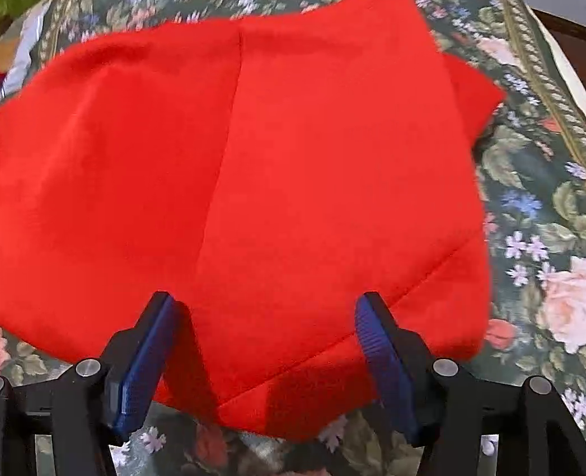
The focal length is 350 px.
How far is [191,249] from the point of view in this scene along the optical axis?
13.7cm

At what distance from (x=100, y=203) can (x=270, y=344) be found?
0.335 ft

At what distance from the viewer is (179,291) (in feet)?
0.43

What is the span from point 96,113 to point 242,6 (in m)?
0.16

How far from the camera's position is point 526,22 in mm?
298

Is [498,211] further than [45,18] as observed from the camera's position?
No

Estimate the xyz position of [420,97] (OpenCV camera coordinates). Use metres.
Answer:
(0.066, -0.070, 0.157)

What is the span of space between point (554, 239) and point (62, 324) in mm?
270

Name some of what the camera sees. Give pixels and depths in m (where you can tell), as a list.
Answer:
- floral bedspread [570,248]
- large red garment [229,179]: 0.148 m

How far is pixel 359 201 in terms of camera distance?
141 millimetres

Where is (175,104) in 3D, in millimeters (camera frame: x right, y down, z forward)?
(-62, -71, 166)

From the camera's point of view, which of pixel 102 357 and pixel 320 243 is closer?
pixel 102 357

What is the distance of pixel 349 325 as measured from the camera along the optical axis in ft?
0.40

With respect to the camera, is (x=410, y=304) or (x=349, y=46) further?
(x=349, y=46)

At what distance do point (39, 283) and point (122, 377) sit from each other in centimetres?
10.4

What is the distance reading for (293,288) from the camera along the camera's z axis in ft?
0.42

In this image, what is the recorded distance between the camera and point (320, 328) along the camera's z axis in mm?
122

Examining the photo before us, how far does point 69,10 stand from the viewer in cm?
36.5
